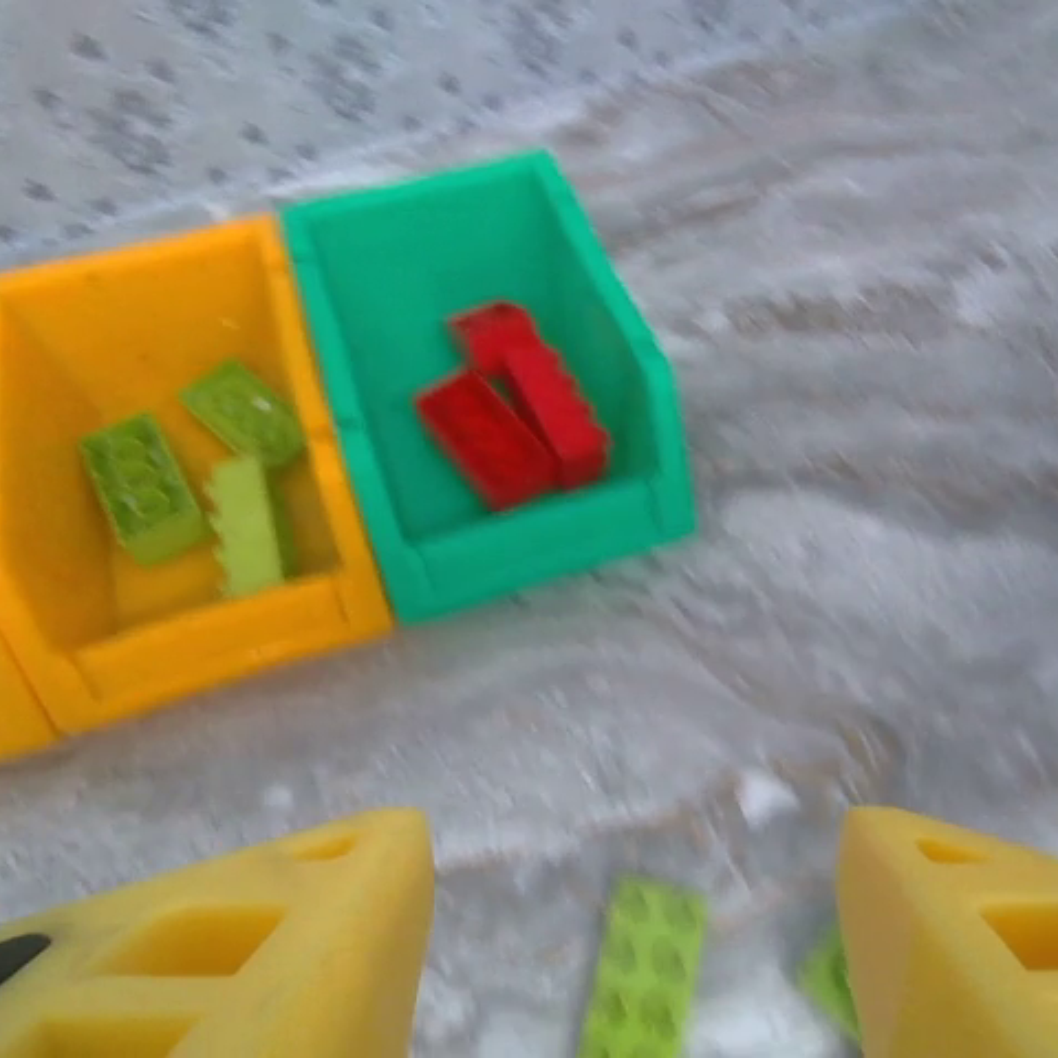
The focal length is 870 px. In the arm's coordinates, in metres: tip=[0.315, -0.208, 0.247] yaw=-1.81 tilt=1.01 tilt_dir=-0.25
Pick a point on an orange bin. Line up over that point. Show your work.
Orange bin: at (60, 353)
Where the gripper would land: (622, 998)
Offset right in the picture ≈ -0.242 m
Offset up in the picture ≈ 0.240 m
Picture right, in the arm's axes = (cos(yaw), sin(yaw)) = (cos(-1.81), sin(-1.81)) = (-0.237, -0.972)
Picture up, in the arm's axes = (-sin(yaw), cos(yaw)) = (0.972, -0.237)
Move = offset right × picture right + offset up × picture up = -0.242 × (-0.237, -0.972) + 0.240 × (0.972, -0.237) = (0.291, 0.178) m
Goal = tip + move = (0.315, -0.208) + (0.291, 0.178) = (0.606, -0.030) m
Distance to move = √(0.291² + 0.178²) = 0.341 m
Lined up before the move (within 0.02 m)? 0.341 ≥ 0.02, so no
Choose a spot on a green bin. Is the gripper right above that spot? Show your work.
Green bin: at (534, 563)
Where the gripper would land: (622, 998)
Offset right in the picture ≈ -0.033 m
Offset up in the picture ≈ 0.145 m
Picture right, in the arm's axes = (cos(yaw), sin(yaw)) = (cos(-1.81), sin(-1.81)) = (-0.237, -0.972)
Picture up, in the arm's axes = (-sin(yaw), cos(yaw)) = (0.972, -0.237)
Move = offset right × picture right + offset up × picture up = -0.033 × (-0.237, -0.972) + 0.145 × (0.972, -0.237) = (0.149, -0.002) m
Goal = tip + move = (0.315, -0.208) + (0.149, -0.002) = (0.464, -0.210) m
Distance to move = √(0.149² + (-0.002)²) = 0.149 m
Lined up (within 0.02 m)? 0.149 ≥ 0.02, so no
